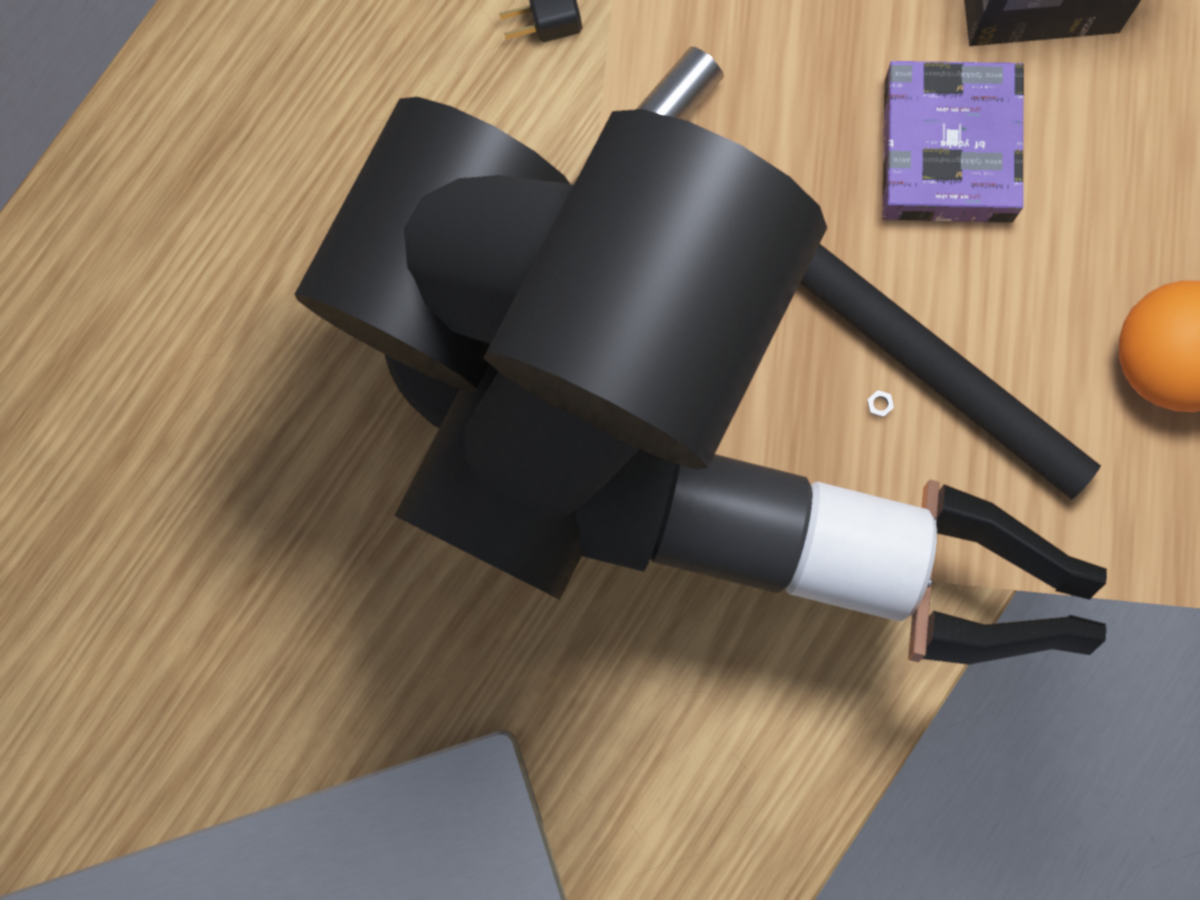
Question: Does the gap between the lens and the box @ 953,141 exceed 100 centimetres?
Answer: No

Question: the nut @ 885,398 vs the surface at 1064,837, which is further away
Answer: The surface at 1064,837

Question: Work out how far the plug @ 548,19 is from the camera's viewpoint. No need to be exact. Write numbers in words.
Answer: Eighty-seven centimetres

